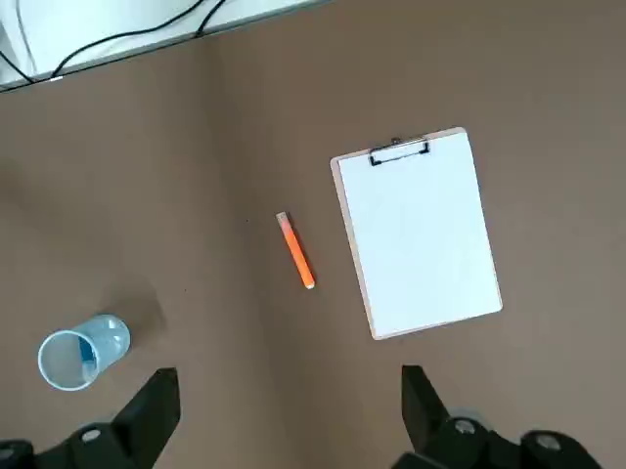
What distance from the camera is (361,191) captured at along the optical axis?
616 millimetres

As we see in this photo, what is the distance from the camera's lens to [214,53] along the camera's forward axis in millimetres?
608

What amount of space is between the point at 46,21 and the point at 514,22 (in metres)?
0.755

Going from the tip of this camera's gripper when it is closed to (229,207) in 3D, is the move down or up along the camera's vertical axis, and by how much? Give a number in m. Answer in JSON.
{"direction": "up", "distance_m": 0.102}

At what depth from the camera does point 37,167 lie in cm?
62.3

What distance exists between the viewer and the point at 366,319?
24.84 inches

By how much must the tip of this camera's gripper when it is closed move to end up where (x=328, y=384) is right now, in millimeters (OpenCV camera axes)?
(32, 196, 483)

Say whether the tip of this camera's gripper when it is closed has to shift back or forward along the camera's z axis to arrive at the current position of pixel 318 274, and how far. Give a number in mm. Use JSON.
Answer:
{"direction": "forward", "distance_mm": 472}

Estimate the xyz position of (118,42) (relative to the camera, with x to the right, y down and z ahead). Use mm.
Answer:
(-320, -318, 615)

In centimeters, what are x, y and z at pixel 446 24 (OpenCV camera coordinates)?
(21.1, -33.8, 60.0)

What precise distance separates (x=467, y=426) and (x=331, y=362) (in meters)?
0.567

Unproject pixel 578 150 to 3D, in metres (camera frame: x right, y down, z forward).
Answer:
(0.428, -0.138, 0.609)

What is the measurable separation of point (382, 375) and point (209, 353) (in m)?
0.294

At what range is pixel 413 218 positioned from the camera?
0.618 meters

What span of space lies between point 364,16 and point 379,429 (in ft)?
2.245

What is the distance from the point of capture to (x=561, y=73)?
602 mm

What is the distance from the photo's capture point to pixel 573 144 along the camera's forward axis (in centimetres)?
60.8

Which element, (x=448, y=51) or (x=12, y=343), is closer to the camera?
(x=448, y=51)

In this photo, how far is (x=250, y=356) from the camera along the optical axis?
25.09 inches

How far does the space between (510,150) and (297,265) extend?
39.2 cm

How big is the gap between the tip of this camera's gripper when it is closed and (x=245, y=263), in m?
0.484

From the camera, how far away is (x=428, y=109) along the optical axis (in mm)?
609

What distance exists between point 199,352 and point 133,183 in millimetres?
303
